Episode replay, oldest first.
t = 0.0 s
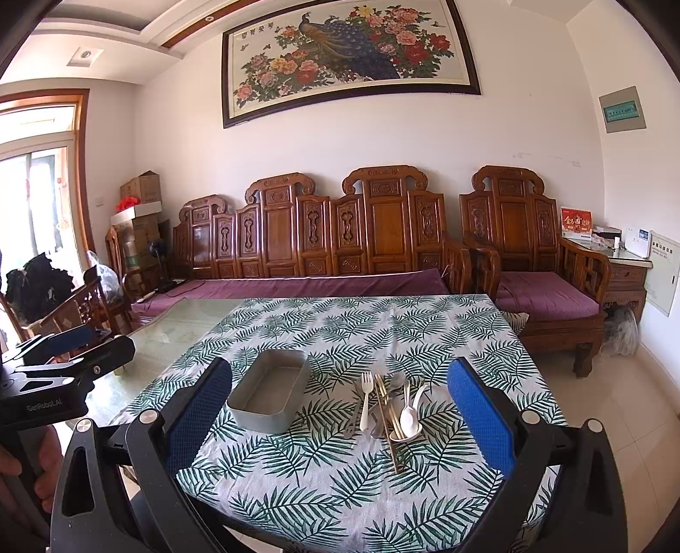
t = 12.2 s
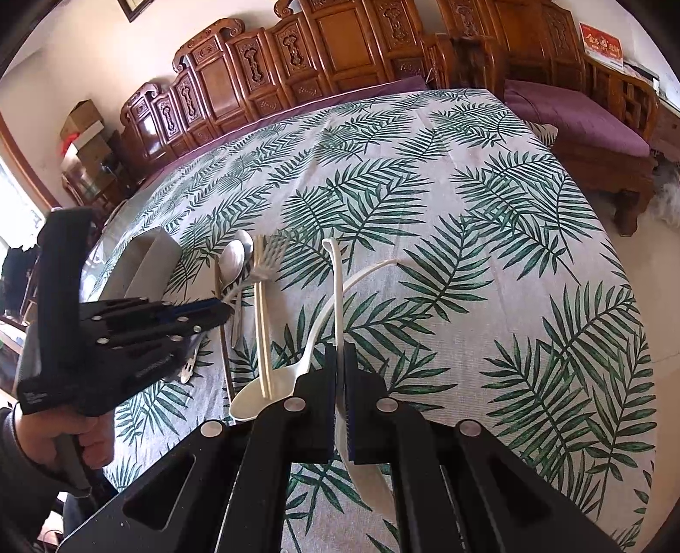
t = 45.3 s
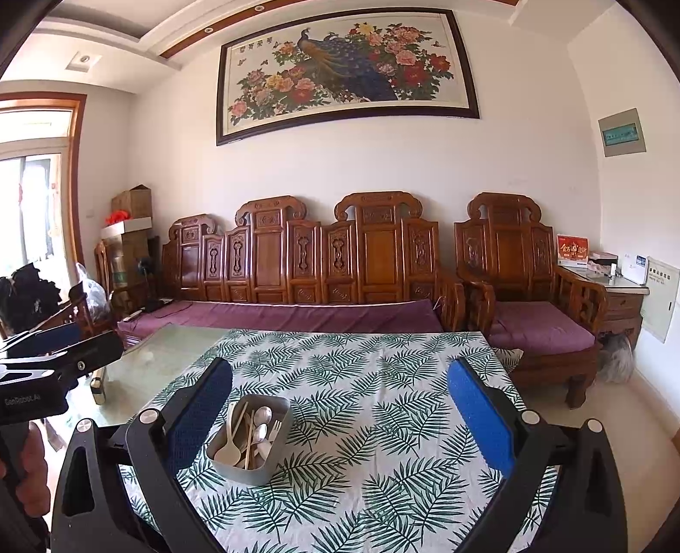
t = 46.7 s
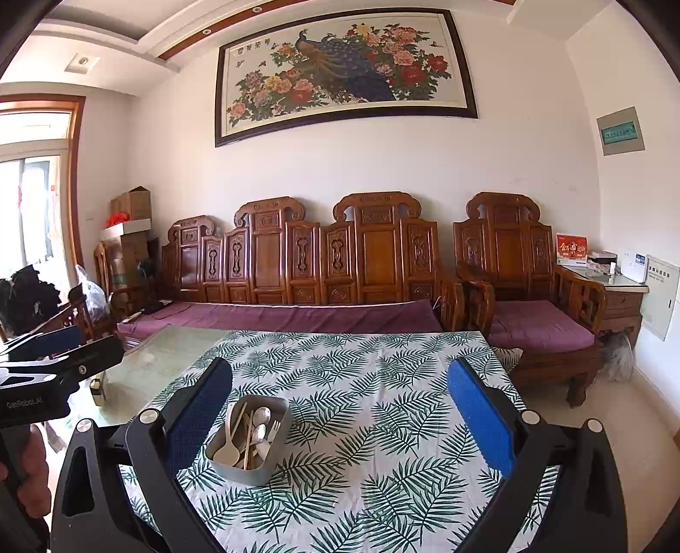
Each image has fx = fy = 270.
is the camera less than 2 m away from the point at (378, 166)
Yes.

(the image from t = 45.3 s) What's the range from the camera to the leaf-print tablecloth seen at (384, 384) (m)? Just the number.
0.64

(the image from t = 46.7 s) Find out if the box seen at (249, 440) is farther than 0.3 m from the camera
Yes.

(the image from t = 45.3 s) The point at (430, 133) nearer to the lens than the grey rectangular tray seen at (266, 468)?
No.

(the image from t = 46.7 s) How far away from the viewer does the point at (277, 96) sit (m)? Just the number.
1.49

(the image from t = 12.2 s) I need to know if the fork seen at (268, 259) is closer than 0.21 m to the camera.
No.

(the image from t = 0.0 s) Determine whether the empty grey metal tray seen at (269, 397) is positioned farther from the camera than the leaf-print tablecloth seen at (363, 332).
No.

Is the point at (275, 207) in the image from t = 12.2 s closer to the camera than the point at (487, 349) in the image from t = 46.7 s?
Yes.

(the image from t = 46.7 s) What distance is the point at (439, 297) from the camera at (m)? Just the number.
1.33

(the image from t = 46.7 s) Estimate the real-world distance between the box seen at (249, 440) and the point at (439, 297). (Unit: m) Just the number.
1.16

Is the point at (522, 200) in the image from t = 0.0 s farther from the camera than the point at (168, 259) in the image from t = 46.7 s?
No.

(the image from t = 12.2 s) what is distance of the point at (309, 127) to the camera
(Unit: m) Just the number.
0.49

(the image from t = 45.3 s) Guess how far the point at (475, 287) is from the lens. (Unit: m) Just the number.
1.03

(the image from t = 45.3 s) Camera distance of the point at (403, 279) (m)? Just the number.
1.51

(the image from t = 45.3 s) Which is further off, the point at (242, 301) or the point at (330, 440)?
point at (242, 301)

